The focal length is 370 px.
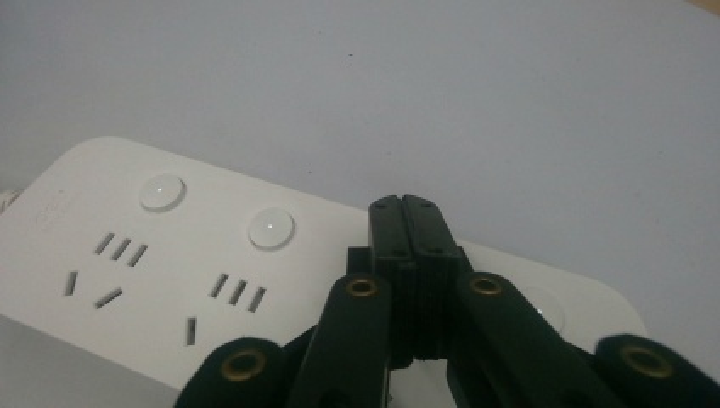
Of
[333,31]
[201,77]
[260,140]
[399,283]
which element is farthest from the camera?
[333,31]

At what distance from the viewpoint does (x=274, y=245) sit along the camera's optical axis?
11.5 cm

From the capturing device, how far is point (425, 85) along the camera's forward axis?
0.20 meters

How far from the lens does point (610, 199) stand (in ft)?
0.54

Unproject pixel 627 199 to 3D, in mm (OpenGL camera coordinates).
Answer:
(120, 2, -164)

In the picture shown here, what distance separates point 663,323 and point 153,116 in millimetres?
243

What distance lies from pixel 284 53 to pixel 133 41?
0.10 m

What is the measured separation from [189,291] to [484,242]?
0.365ft

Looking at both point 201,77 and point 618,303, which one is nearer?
point 618,303

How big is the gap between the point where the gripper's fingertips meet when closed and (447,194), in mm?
61

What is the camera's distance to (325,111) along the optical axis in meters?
0.19

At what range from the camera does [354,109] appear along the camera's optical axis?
0.628 ft

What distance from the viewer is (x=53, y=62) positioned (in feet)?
0.70

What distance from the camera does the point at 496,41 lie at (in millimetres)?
221

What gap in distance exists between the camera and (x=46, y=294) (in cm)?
10.8

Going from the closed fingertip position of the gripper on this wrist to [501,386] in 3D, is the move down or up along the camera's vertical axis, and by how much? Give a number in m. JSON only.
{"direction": "down", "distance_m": 0.020}

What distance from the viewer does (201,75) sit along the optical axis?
8.12 inches

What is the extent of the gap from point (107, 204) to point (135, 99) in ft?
0.32

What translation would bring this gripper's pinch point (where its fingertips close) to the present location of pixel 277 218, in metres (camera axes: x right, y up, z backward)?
(-0.035, 0.002, -0.008)

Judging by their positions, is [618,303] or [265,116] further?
[265,116]

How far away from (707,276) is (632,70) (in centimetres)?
12.3

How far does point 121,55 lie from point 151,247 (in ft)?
0.53

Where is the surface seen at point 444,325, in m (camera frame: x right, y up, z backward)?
(0.018, -0.025, -0.077)

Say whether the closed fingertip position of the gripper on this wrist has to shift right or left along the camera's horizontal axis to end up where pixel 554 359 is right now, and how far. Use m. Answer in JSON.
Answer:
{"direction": "right", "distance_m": 0.020}

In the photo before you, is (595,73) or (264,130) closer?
(264,130)

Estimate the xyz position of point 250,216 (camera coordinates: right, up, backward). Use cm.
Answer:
(-3.6, -0.4, -12.2)

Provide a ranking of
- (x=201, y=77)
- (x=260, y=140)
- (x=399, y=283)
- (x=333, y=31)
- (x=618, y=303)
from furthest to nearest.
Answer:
(x=333, y=31) > (x=201, y=77) > (x=260, y=140) > (x=618, y=303) > (x=399, y=283)
